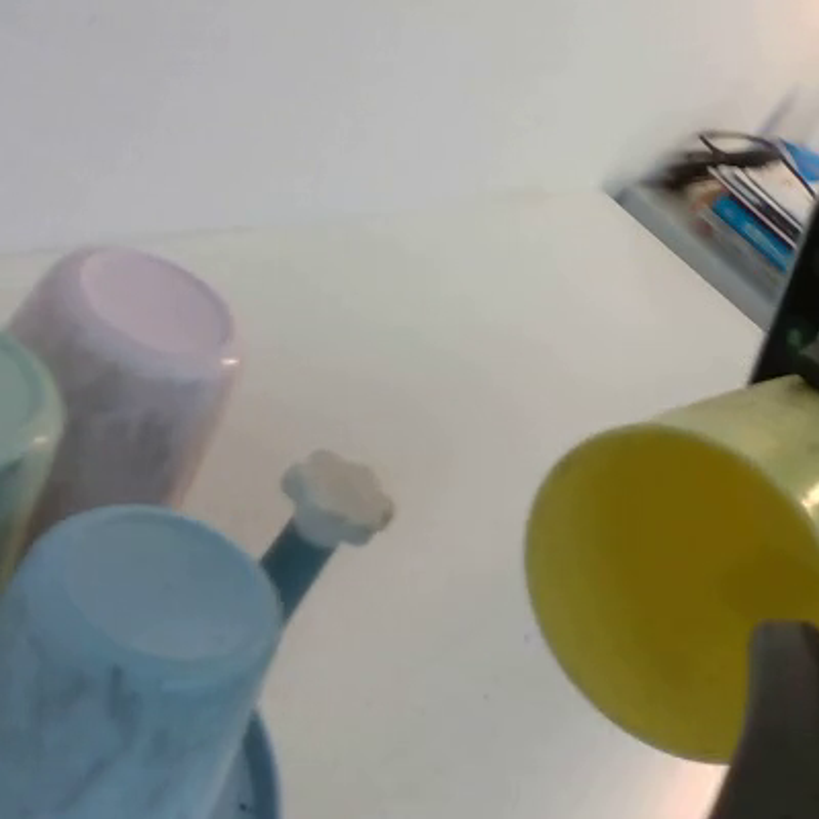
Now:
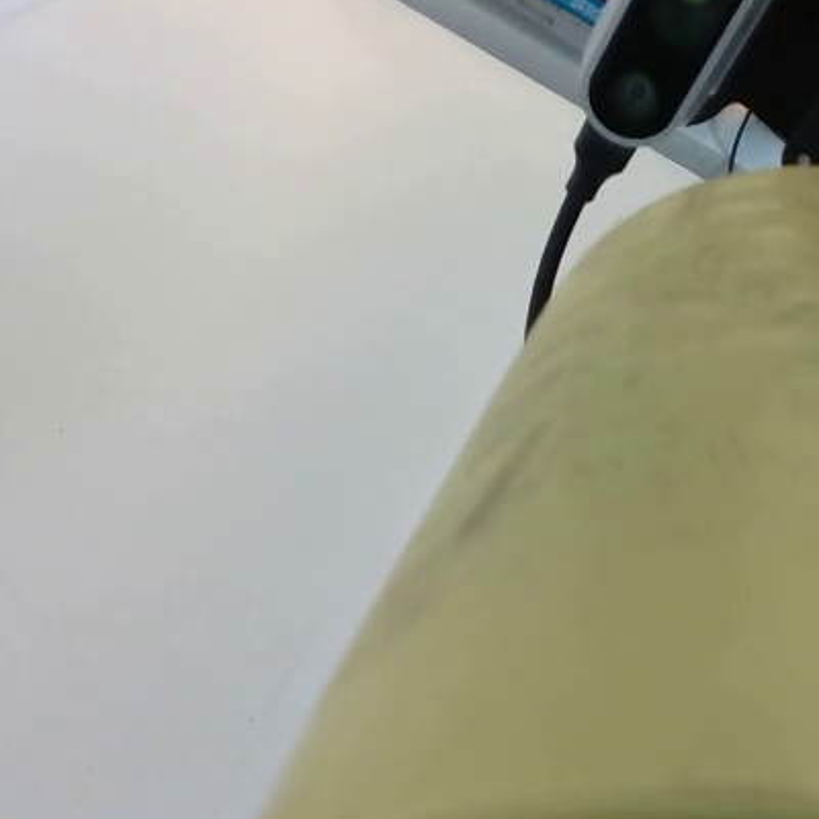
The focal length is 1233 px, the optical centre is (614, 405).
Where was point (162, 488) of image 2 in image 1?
[453, 491]
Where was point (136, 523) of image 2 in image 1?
[433, 502]
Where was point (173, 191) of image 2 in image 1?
[504, 334]
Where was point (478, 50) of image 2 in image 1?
[743, 316]
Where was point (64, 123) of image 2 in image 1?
[448, 277]
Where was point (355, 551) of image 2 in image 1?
hidden
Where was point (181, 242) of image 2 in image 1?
[501, 364]
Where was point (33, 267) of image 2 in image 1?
[410, 347]
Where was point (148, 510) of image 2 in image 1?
[442, 499]
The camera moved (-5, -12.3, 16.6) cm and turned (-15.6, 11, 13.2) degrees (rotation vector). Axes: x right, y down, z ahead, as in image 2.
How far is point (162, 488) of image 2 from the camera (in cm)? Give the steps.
In image 1: (453, 491)
Lens distortion: small
Without the rotation = (453, 491) rotated by (15.6, -11, -13.2) degrees = (185, 216)
Disparity in y = 216 - 488 = -272 px
Pixels from centre = 216 - 405 = -189 px
Depth = (focal length * move down - pixels from centre * move ahead) / disparity = (1233 * (-12.3) - (-189) * 16.6) / (-272) = (-15165.9 - (-3137.4)) / (-272) = -12028.5 / (-272) = 44.2 cm
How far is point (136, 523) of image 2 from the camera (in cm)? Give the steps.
In image 1: (433, 502)
Lens distortion: small
Without the rotation = (433, 502) rotated by (15.6, -11, -13.2) degrees = (167, 232)
Disparity in y = 232 - 523 = -291 px
Pixels from centre = 232 - 405 = -173 px
Depth = (focal length * move down - pixels from centre * move ahead) / disparity = (1233 * (-12.3) - (-173) * 16.6) / (-291) = (-15165.9 - (-2871.8)) / (-291) = -12294.1 / (-291) = 42.2 cm
